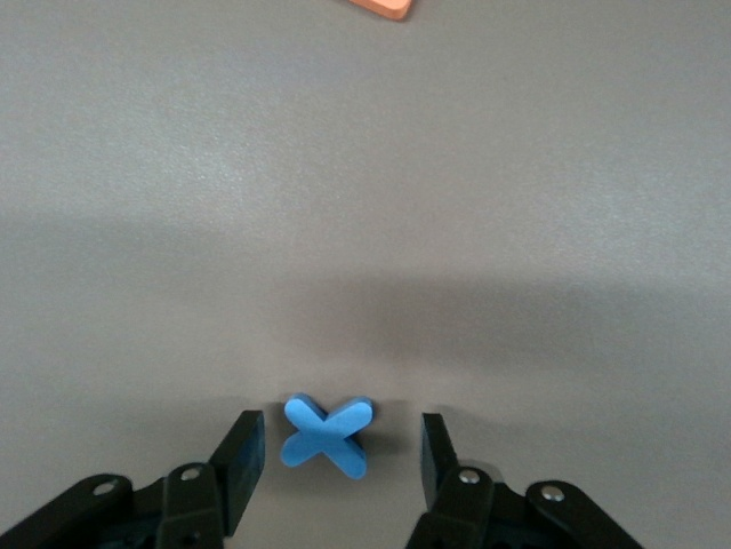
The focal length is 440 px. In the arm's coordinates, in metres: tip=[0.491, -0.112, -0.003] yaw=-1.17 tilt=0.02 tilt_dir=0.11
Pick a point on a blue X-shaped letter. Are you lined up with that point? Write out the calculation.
Blue X-shaped letter: at (326, 434)
Spot straight below the gripper: (341, 447)
Gap right in the image ≈ -0.005 m
Gap up in the image ≈ 0.006 m
Image right, in the arm's axes = (cos(yaw), sin(yaw)) = (cos(-1.17), sin(-1.17)) = (0.390, -0.921)
Image up, in the arm's axes = (-sin(yaw), cos(yaw)) = (0.921, 0.390)
Move = gap right * image right + gap up * image up = -0.005 * (0.390, -0.921) + 0.006 * (0.921, 0.390) = (0.004, 0.007) m
New position = tip + move = (0.491, -0.112) + (0.004, 0.007) = (0.495, -0.105) m
Length of the move = sqrt(0.004^2 + 0.007^2) = 0.008 m
Lined up (within 0.02 m)? 0.008 < 0.02, so yes
